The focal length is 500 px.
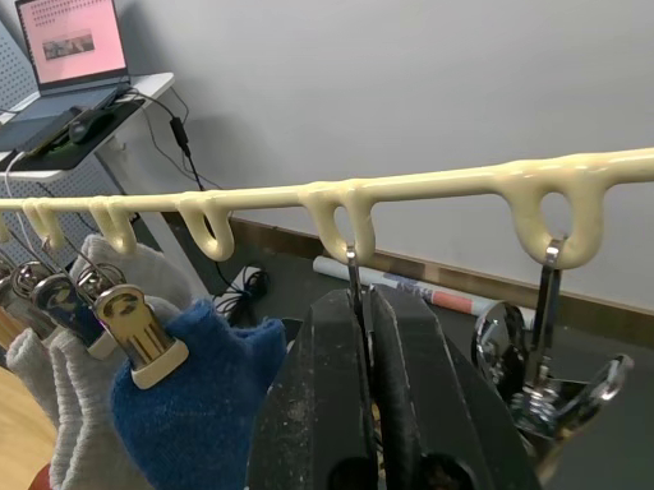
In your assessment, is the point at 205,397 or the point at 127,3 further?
the point at 127,3

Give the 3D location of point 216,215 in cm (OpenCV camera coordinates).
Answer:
(-2.9, -0.8, 13.3)

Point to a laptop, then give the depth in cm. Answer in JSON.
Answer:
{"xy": [69, 29], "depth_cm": 108.8}

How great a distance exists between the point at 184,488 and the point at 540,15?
757 mm

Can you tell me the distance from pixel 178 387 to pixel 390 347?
0.267ft

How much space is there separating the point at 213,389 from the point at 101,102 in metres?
1.016

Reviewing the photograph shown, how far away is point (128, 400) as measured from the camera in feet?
0.441

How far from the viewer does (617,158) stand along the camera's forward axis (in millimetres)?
82

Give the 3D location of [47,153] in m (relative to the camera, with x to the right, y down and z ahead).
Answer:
(-0.521, -0.170, 0.919)

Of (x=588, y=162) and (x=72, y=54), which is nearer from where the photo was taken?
(x=588, y=162)

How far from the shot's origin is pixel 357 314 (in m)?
0.083

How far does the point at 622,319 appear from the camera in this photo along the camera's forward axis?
0.954 m

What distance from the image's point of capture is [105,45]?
1.054 m

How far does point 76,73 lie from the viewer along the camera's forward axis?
1119 millimetres

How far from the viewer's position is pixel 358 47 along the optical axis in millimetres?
875

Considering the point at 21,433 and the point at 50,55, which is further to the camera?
the point at 50,55

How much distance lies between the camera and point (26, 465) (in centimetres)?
36.8

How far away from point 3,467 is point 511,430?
436 mm
